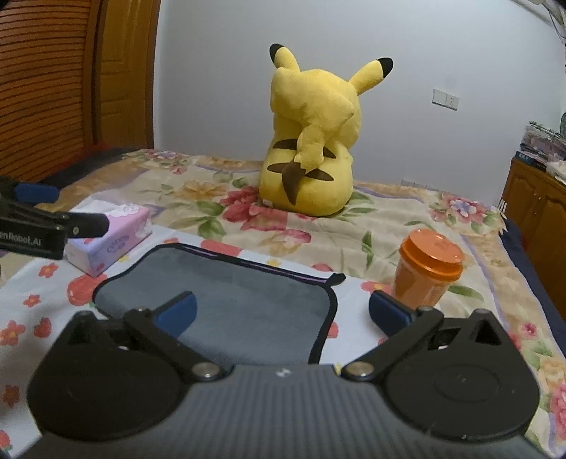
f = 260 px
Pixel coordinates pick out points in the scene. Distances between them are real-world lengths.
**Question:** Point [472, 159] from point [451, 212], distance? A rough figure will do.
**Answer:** Close to 95 cm.

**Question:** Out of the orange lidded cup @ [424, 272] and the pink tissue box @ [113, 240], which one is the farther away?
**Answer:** The pink tissue box is deeper.

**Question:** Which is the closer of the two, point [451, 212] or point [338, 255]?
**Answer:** Pretty sure it's point [338, 255].

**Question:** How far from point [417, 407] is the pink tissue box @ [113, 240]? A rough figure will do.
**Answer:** About 44 cm.

